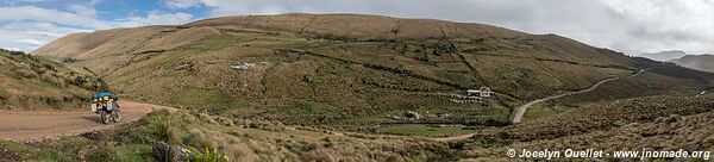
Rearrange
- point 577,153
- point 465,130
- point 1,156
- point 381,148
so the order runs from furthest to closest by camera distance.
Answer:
point 465,130
point 381,148
point 577,153
point 1,156

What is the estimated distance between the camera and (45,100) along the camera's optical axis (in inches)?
985

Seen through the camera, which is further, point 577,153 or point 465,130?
point 465,130

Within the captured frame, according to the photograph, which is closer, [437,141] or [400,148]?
[400,148]

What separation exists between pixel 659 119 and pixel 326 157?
937 inches

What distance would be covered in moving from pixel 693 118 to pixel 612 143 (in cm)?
776

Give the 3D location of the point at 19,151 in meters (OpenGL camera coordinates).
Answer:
(-8.19, -1.72, -12.49)

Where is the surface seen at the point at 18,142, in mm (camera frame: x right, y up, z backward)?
(-8934, -1617, -13586)

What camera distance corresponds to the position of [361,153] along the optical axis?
2758 centimetres

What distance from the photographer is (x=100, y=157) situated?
43.2 feet

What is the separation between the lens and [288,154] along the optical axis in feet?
74.4

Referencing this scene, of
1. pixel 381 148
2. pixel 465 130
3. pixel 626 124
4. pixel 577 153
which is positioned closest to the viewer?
pixel 577 153

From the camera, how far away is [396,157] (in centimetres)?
2888

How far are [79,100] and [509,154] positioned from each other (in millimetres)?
23992

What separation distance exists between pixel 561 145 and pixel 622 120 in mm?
17518

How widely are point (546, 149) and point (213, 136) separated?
59.7 ft

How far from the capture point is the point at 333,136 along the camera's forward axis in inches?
1540

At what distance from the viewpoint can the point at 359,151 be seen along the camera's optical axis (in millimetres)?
27797

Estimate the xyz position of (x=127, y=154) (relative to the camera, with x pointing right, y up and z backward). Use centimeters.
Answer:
(-620, -198, -1393)

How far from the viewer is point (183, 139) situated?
17766 mm

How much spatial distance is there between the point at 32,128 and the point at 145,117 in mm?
3888

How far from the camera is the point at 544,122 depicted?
184 ft

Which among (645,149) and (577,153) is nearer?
(645,149)
